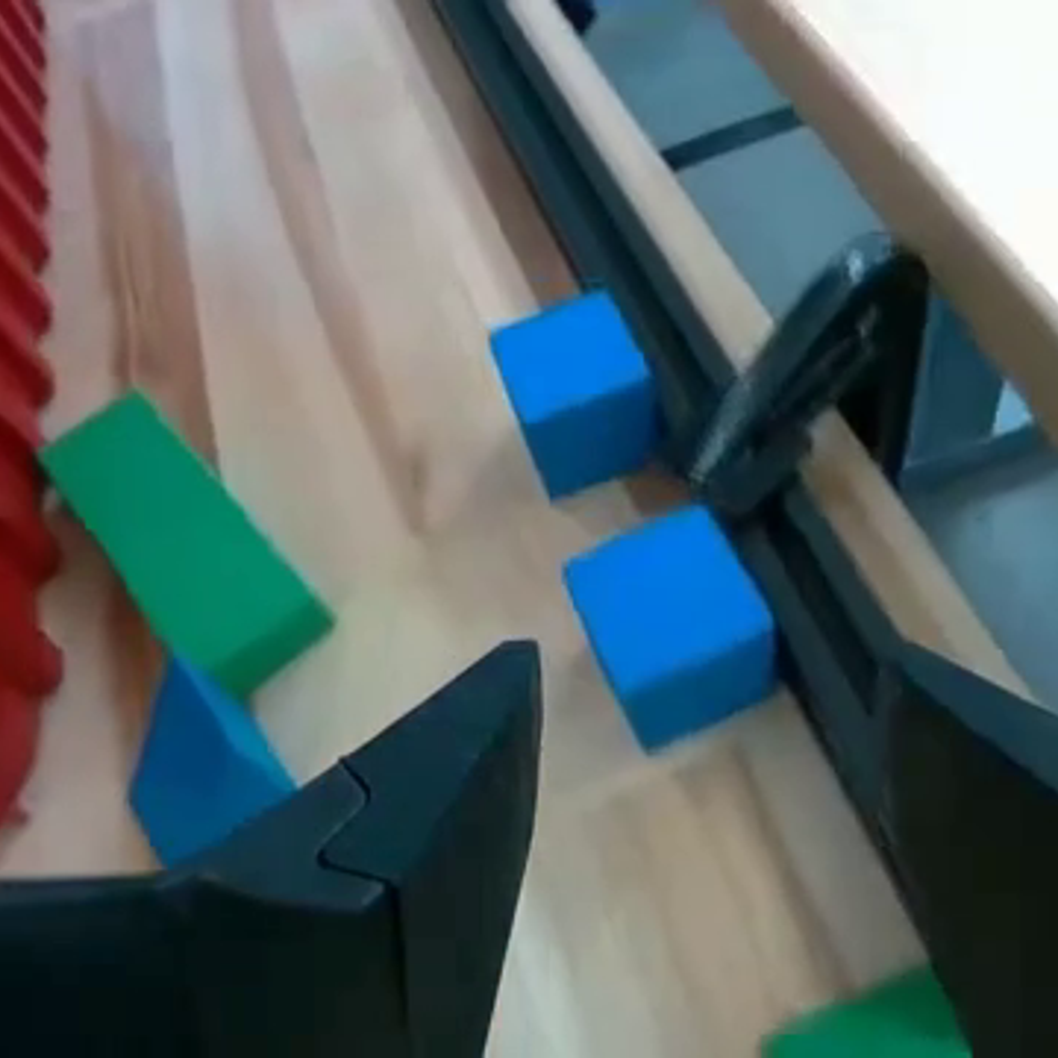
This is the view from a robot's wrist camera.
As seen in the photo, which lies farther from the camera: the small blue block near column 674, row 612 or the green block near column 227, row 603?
The green block
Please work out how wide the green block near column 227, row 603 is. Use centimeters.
2.9 cm
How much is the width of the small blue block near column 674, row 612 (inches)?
1.2 in
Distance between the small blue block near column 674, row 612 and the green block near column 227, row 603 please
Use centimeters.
10.1 cm
